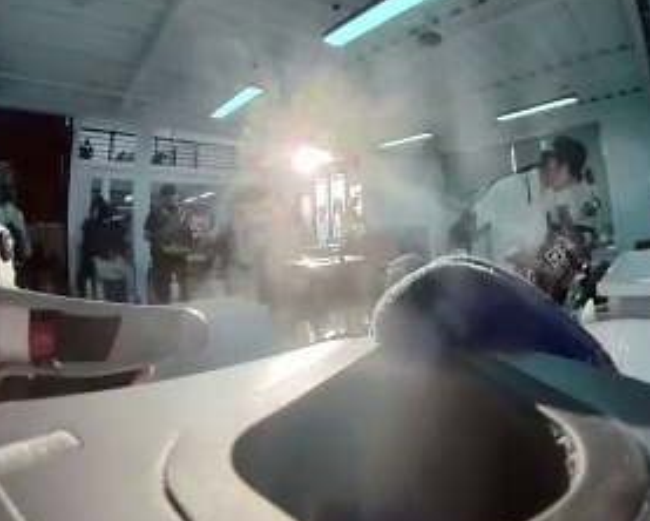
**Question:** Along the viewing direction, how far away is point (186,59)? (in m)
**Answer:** 3.209m.

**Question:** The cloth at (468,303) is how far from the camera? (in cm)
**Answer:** 10.2cm.

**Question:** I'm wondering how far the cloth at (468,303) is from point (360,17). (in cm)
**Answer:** 258.8cm.

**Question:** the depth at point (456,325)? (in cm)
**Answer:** 10.2cm.

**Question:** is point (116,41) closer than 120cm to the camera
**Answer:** No.

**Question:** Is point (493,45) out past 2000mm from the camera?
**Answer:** Yes.

